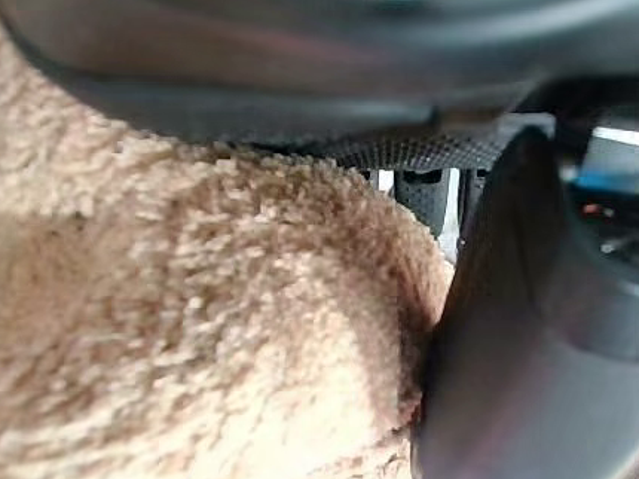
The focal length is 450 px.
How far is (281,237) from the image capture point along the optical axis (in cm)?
7.3

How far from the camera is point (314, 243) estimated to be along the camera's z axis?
0.074m

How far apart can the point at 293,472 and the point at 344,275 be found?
34 mm

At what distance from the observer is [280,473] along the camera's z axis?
0.071m

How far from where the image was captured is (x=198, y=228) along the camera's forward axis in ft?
0.236

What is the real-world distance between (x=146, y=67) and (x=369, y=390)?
56 millimetres

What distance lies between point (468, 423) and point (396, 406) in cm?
1.3

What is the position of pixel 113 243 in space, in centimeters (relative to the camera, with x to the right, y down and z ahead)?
(-3.2, 0.1, 7.4)

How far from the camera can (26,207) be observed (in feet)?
0.258

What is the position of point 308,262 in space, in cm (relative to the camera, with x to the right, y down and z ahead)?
(-0.2, 0.4, 7.2)

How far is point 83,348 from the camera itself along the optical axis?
0.223 feet

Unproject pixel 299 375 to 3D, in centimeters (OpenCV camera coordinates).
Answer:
(-0.3, 2.1, 6.9)

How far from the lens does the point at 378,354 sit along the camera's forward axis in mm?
74

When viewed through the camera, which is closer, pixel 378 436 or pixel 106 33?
pixel 106 33

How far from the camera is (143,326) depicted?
0.223 feet

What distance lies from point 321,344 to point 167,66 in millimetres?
43

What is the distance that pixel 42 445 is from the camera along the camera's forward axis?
0.206 feet

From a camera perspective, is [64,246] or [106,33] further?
[64,246]

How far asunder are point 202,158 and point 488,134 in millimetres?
44

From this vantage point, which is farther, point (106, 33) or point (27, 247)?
point (27, 247)

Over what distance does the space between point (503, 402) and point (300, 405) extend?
0.031 meters
